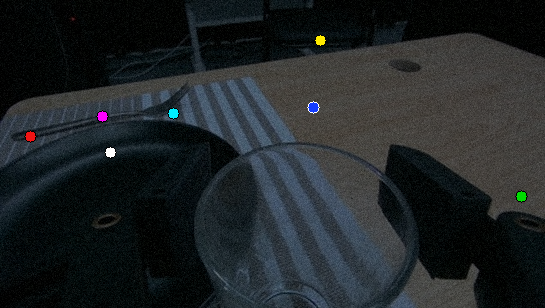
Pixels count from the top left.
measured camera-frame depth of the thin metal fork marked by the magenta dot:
32.1 centimeters
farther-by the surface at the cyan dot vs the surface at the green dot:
8.9 centimeters
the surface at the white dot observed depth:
26.0 centimeters
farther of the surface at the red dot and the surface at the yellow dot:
the surface at the yellow dot
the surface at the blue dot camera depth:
34.7 centimeters
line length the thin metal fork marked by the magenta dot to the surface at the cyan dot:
8.1 centimeters
